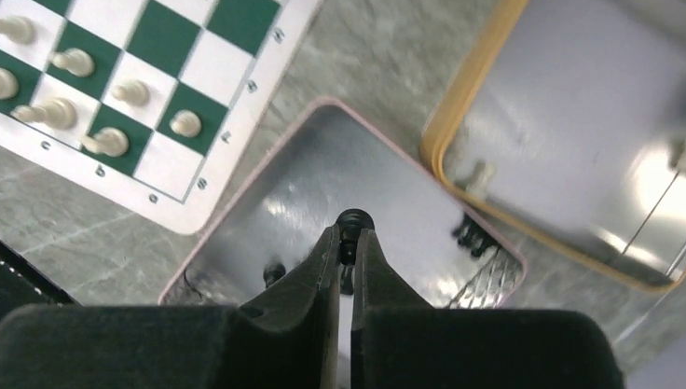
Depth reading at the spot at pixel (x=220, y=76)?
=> ~10.4 inches.
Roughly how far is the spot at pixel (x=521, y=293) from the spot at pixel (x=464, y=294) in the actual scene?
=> ~1.9 inches.
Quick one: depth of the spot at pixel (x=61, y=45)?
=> ~10.2 inches.
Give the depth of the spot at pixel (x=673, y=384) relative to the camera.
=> ~12.4 inches.
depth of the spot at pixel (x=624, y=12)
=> ~10.1 inches.
